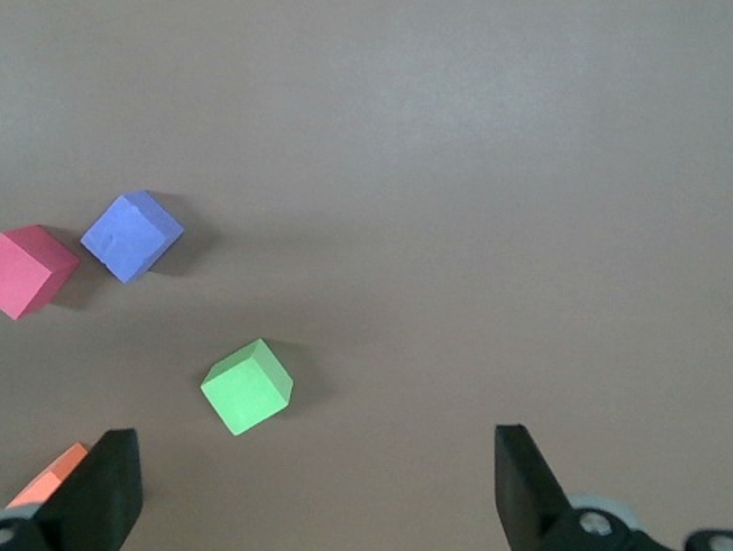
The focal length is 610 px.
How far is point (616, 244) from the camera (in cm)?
61.3
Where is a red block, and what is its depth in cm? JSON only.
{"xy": [24, 267], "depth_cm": 54.7}
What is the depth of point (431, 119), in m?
0.599
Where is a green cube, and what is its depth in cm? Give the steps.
Position in the image: (250, 384)
Edges: (216, 408), (281, 365)
Apparent size = √((281 - 216)² + (408 - 365)²) = 78 px
Actual size ≈ 7.4 cm
Distance = focal length × actual size / apparent size = 610 × 7.4 / 78 = 57.9 cm
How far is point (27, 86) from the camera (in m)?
0.592
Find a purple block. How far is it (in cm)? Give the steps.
Position in the image: (134, 231)
Edges: (104, 262), (160, 206)
Apparent size = √((160 - 104)² + (262 - 206)²) = 79 px
Actual size ≈ 7.3 cm
Distance = focal length × actual size / apparent size = 610 × 7.3 / 79 = 56.4 cm
